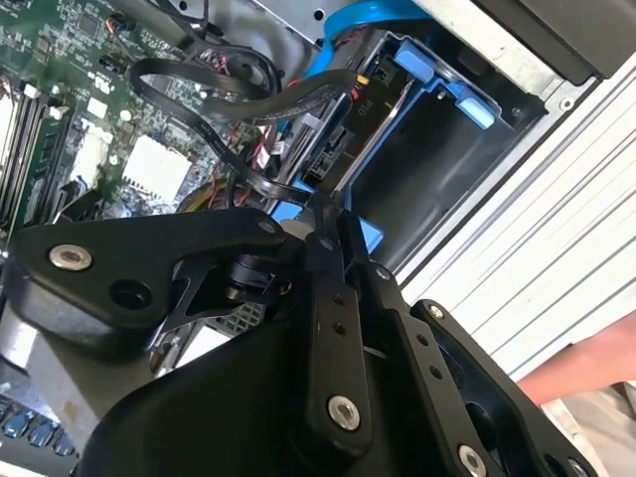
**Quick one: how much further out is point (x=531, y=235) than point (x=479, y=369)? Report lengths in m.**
0.253 m.

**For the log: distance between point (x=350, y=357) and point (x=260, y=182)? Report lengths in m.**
0.105 m.

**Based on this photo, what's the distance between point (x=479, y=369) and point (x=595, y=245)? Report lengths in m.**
0.331 m.

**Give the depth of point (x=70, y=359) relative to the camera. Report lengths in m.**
0.066 m.

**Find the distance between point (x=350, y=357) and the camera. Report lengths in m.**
0.079 m.

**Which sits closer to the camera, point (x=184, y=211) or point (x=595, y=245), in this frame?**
Point (x=184, y=211).

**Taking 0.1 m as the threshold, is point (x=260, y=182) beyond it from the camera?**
Yes.

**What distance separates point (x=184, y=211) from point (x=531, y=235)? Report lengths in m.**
0.297 m.

